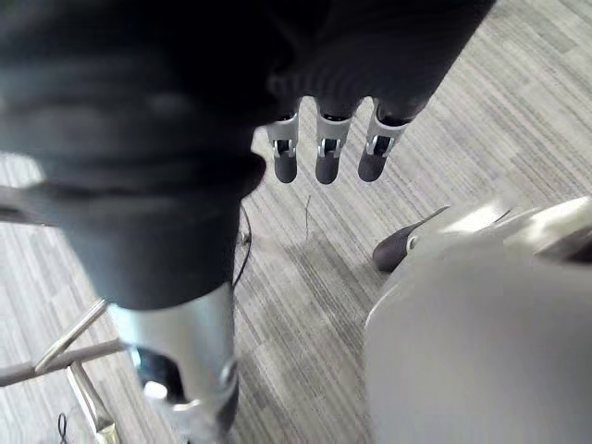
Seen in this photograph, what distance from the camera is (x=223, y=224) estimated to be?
6.6 cm

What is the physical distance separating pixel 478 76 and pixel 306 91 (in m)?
0.658

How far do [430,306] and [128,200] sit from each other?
5.59 inches

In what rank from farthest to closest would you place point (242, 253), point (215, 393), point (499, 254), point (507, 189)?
point (242, 253) → point (507, 189) → point (499, 254) → point (215, 393)

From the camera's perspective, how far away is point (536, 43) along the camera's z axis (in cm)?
51.6

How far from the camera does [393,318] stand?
159 mm

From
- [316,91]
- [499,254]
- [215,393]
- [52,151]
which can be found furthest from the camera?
[499,254]

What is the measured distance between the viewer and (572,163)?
48.2 cm

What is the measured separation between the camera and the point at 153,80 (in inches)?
1.72

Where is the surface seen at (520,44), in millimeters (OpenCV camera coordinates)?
(444, -360, 525)

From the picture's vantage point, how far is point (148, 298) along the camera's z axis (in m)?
0.068

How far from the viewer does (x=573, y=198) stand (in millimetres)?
474

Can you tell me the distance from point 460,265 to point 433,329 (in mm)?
40

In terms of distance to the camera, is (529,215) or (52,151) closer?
(52,151)

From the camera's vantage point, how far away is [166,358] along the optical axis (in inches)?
3.10

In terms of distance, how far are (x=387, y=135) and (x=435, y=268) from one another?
81mm

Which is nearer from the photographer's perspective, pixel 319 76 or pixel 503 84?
pixel 319 76

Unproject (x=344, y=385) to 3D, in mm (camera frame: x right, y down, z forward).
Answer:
(114, 312, 569)

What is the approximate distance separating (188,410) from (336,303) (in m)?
0.522

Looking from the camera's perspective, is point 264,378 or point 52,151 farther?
point 264,378

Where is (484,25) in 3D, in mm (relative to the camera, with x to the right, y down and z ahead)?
(389, -412, 548)

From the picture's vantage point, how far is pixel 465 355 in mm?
114

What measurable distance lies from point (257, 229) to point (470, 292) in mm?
559
